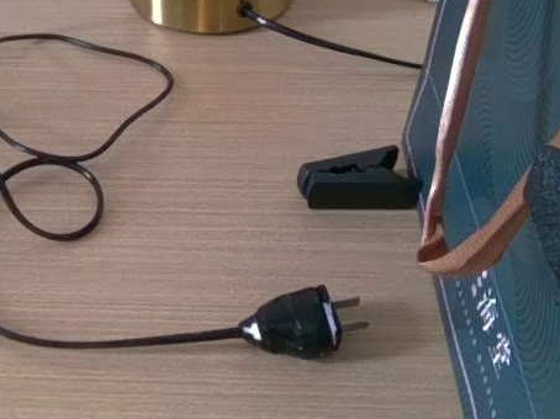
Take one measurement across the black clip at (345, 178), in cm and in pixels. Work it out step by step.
Actual span ≈ 6.3 cm
Edges: (297, 178), (415, 178)
Span in pixels = 415 − 297 = 118 px
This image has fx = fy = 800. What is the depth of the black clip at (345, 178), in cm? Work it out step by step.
Depth = focal length × actual span / span in pixels = 800 × 6.3 / 118 = 42.7 cm
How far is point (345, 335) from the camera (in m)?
0.381
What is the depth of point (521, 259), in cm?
30.1
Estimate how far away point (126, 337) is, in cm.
38.3
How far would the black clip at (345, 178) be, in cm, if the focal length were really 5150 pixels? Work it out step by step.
Depth = focal length × actual span / span in pixels = 5150 × 6.3 / 118 = 275.0 cm
